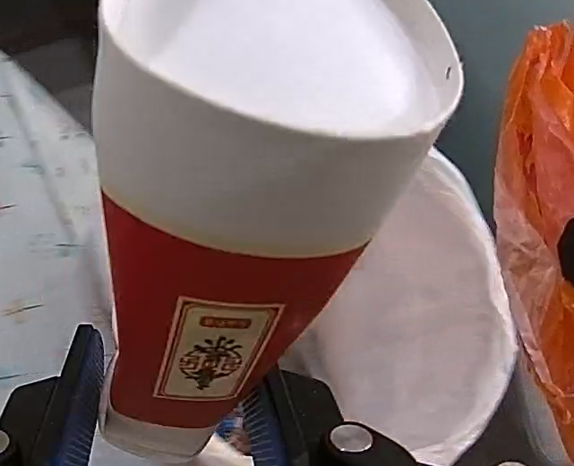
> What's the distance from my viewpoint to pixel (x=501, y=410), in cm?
It's roughly 58.0 cm from the lens.
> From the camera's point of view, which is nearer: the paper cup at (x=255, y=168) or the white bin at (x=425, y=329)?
the paper cup
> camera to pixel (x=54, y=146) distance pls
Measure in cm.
34.2 cm.
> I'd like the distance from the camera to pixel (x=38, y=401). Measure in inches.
Its depth is about 3.4 in.
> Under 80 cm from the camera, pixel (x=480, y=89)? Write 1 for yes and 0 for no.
1
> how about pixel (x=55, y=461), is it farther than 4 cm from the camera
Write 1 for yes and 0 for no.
1
